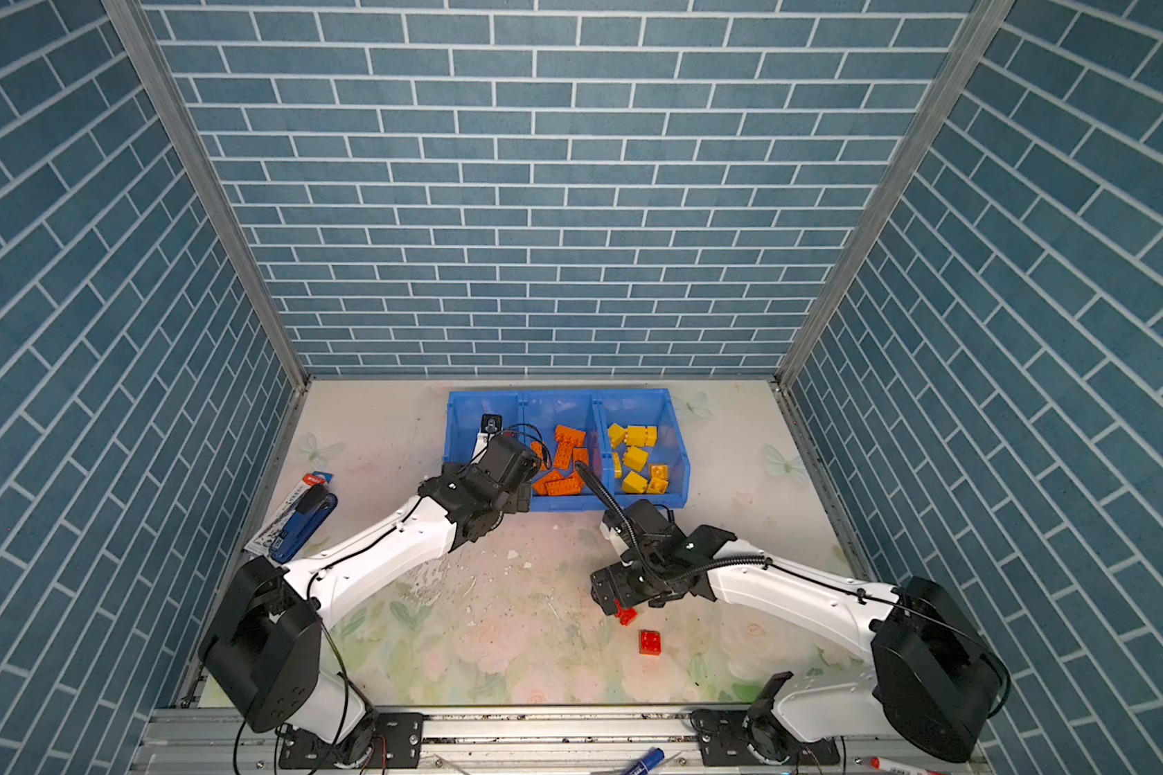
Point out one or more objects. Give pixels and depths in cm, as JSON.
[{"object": "red lego brick small lone", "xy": [650, 643], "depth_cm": 83.2}]
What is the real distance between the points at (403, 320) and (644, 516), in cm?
72.9
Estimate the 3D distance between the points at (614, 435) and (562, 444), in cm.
11.3
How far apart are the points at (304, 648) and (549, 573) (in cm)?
55.8
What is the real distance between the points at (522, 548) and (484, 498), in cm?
35.3
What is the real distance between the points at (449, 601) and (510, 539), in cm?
16.0
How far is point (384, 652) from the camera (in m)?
0.84
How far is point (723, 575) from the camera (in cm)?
58.8
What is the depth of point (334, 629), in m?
0.87
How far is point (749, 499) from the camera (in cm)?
104.0
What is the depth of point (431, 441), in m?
1.13
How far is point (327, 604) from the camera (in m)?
0.45
